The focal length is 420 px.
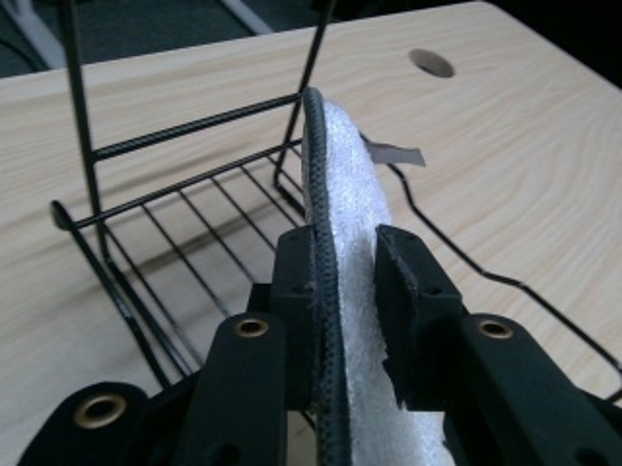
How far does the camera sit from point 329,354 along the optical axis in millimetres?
84

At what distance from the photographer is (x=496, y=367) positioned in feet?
0.20

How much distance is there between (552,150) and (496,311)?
0.701ft

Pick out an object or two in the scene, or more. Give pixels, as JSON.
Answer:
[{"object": "slipper", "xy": [346, 212]}]

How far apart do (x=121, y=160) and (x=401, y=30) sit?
1.118 feet

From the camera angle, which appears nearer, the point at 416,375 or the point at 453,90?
the point at 416,375

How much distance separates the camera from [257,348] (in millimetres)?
65

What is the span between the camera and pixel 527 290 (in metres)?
0.27

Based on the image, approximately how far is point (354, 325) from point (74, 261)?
6.05 inches

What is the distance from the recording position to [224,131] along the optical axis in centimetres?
27.0

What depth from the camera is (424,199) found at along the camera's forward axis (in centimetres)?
28.8

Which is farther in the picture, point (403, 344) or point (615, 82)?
point (615, 82)

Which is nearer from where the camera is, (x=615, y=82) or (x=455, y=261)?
(x=455, y=261)

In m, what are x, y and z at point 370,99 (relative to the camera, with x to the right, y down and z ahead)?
(0.048, -0.109, 0.345)

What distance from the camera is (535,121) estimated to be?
406 mm

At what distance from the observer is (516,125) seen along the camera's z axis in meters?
0.39

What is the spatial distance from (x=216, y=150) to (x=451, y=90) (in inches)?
9.80

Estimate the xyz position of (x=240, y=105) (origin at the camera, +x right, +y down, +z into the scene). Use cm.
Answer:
(-4.9, -8.8, 29.0)
